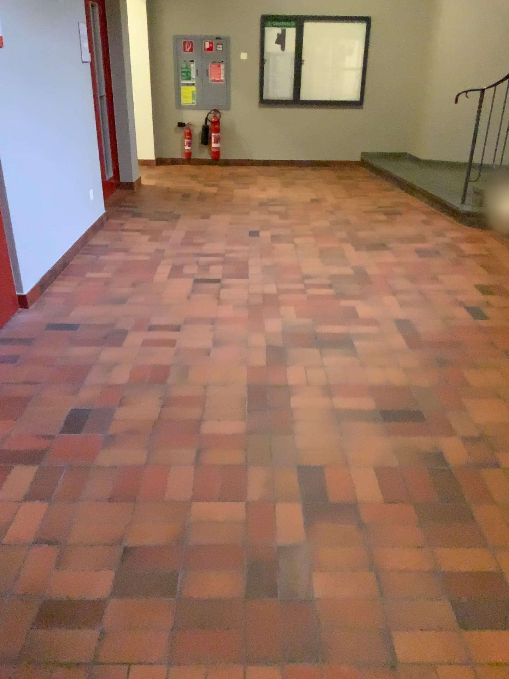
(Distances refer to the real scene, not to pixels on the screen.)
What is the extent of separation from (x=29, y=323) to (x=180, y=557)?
208cm

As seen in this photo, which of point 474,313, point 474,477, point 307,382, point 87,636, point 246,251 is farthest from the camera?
point 246,251

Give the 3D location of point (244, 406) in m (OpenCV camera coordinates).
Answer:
(-0.04, 0.35, 2.63)

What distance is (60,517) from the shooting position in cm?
196

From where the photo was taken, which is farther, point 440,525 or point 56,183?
point 56,183

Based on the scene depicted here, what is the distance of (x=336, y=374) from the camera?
9.52ft

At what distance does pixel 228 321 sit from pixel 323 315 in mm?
609

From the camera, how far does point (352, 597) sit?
5.53 feet

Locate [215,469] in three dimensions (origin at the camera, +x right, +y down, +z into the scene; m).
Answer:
(-0.15, 0.54, 2.22)

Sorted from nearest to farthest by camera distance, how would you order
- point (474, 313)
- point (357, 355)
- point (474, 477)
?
point (474, 477) → point (357, 355) → point (474, 313)

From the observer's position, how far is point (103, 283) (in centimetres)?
400

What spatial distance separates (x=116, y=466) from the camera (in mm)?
2219

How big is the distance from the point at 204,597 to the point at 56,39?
12.7 ft

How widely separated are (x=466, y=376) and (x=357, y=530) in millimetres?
1321

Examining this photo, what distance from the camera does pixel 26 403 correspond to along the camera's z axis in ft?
8.55

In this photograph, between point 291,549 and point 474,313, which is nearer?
point 291,549

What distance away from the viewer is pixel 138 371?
2910 millimetres

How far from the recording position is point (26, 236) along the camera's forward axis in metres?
3.51

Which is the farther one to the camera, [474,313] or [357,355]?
[474,313]

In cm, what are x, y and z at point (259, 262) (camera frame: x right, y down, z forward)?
(5, -55, 447)

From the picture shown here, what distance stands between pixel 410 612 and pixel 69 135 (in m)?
4.09

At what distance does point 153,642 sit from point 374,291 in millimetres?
2887

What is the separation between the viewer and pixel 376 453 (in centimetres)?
231
